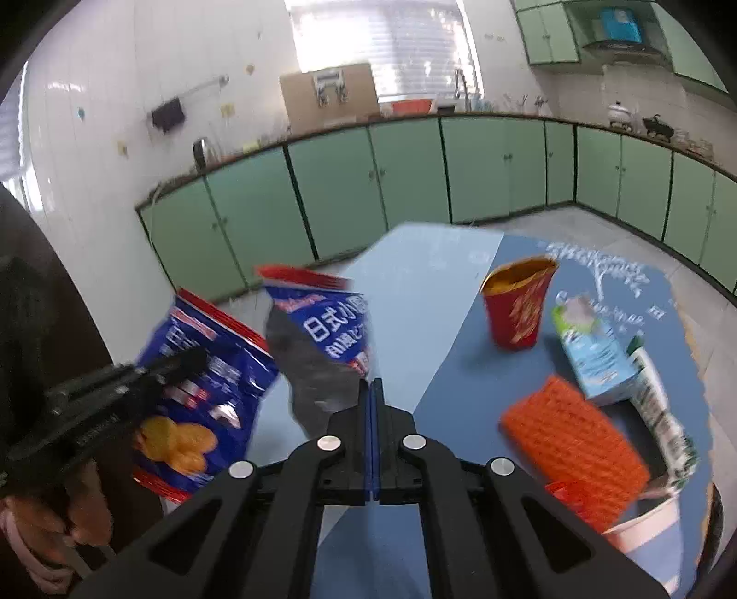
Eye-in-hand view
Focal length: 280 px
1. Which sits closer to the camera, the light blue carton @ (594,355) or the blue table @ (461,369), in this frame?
light blue carton
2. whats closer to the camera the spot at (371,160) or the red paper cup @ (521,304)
red paper cup @ (521,304)
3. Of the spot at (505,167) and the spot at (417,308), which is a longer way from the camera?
spot at (505,167)
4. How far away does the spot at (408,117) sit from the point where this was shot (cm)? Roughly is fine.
127
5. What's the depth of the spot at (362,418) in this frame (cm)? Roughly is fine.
9
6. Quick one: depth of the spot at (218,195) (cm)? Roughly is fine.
122
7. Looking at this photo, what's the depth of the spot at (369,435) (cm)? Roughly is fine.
8
